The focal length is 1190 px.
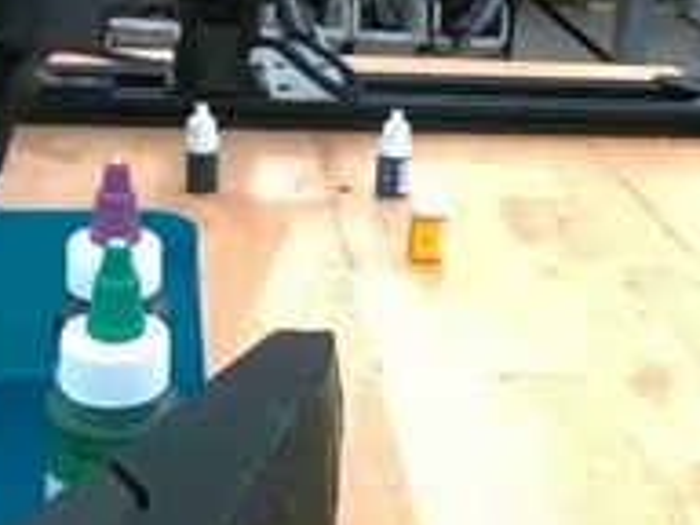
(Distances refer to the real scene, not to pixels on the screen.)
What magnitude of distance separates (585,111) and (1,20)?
16.46 inches

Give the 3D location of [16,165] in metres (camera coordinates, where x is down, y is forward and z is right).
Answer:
(-0.056, 0.682, -0.189)

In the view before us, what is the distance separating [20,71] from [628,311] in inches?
12.22

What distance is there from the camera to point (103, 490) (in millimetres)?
73

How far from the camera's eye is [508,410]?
470mm

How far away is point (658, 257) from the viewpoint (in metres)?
0.611

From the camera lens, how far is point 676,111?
0.798m

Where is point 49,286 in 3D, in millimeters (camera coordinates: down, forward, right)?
(8, 458, -114)

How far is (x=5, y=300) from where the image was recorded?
1.504ft

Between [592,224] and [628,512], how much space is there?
0.860 feet

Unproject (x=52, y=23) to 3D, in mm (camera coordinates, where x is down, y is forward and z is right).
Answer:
(-105, 516, -129)

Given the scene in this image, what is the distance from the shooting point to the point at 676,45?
3.361 metres

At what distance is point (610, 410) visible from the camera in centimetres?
47.3

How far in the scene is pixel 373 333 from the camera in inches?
20.51

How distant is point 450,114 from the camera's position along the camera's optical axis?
785 millimetres
